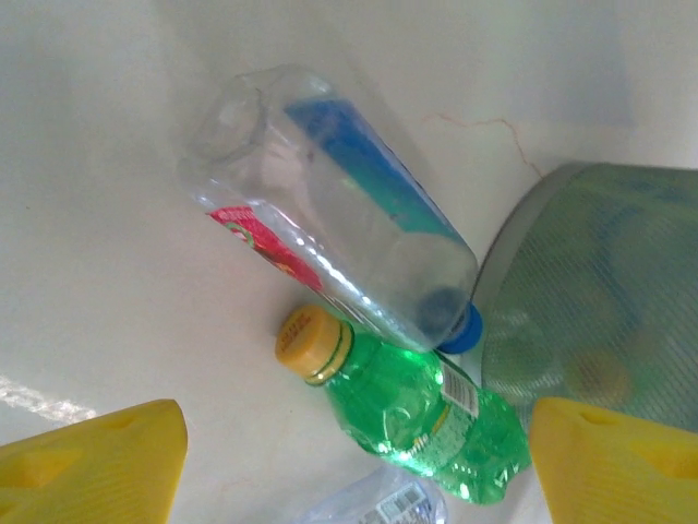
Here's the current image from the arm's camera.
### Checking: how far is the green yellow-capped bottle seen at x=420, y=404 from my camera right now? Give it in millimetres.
190 mm.

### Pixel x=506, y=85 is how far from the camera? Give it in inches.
9.3 in.

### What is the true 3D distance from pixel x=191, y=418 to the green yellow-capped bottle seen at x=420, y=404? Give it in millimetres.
100 mm.

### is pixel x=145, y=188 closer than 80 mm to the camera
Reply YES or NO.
NO.

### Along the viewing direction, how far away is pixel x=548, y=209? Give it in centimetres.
26.3 cm.

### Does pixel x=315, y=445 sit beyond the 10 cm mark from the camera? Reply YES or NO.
YES.

